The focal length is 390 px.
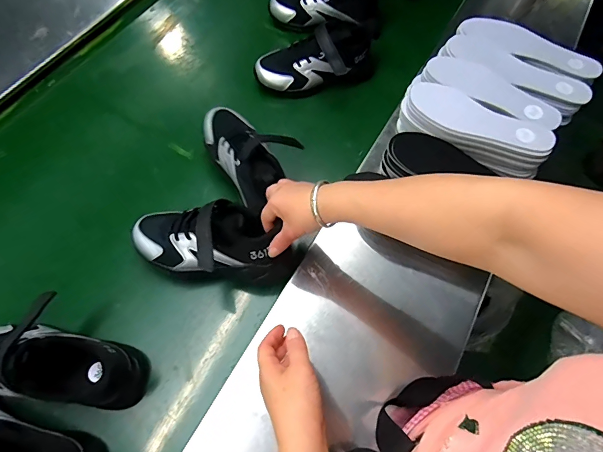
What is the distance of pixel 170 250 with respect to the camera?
1.634ft

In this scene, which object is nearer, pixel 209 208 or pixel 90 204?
pixel 209 208

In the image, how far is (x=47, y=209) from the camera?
1.911 ft

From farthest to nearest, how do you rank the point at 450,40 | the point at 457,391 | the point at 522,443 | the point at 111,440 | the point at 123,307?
the point at 450,40, the point at 123,307, the point at 111,440, the point at 457,391, the point at 522,443

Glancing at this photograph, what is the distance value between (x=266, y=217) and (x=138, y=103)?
1.247ft

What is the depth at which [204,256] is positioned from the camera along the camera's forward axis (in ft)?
1.455

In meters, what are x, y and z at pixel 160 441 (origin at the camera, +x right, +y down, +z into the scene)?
(-0.165, 0.253, 0.452)

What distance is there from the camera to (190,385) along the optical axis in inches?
19.11

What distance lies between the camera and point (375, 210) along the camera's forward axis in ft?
1.214

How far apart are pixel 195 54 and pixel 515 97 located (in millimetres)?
564

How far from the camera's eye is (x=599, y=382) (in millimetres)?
190

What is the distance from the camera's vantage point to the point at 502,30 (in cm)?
69.1

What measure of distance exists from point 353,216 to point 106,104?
526mm

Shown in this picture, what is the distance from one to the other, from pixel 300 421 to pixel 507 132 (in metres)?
0.481

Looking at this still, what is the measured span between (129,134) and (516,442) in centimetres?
66.3

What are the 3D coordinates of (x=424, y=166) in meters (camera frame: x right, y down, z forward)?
(0.173, -0.084, 0.542)

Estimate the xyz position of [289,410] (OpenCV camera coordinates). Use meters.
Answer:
(-0.010, 0.156, 0.326)

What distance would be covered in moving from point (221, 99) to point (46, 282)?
0.398m

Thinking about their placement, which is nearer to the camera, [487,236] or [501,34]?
[487,236]

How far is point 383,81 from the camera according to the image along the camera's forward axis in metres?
0.755

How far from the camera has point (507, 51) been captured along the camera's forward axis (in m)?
0.661

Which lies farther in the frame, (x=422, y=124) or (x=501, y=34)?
(x=501, y=34)

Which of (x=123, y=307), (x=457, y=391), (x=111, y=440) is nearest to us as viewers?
(x=457, y=391)
